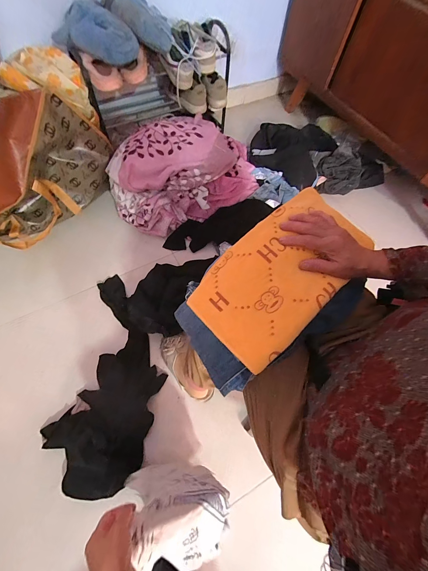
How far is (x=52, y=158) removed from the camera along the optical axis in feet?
2.851

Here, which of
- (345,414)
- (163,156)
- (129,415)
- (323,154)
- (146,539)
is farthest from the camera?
(323,154)

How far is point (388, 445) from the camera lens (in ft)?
0.725

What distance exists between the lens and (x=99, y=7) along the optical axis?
851mm

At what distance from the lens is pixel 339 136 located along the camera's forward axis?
1.350 meters

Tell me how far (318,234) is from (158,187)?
67.6 cm

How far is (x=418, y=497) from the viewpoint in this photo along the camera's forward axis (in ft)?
0.580

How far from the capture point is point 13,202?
77.1cm

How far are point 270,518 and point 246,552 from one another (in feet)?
0.335

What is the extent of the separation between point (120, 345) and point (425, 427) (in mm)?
791

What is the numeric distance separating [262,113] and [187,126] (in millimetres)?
737

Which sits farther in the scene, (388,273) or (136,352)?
(136,352)

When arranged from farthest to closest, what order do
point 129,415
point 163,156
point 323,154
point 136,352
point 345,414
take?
point 323,154, point 163,156, point 136,352, point 129,415, point 345,414

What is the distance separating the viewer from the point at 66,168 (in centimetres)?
91.3

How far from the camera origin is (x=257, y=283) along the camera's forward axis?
16.69 inches

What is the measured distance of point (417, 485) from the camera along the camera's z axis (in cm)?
18.0

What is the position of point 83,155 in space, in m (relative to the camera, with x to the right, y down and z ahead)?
(-0.469, -0.466, 0.908)

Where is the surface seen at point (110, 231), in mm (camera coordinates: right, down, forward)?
(-434, -224, 1061)

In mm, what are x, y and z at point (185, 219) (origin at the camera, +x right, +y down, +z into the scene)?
(-115, -269, 1032)

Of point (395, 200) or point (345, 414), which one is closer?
point (345, 414)

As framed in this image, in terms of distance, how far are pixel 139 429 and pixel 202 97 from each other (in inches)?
50.65

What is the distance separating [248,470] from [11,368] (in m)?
0.825

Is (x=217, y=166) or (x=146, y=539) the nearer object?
(x=146, y=539)
